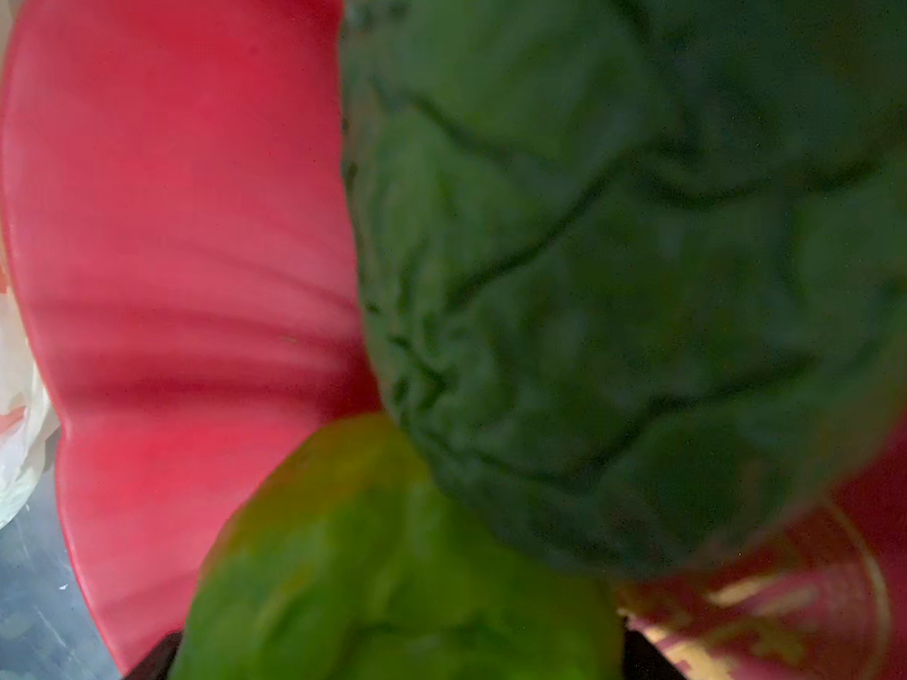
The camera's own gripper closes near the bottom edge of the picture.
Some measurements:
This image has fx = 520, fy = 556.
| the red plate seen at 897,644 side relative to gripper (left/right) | right |
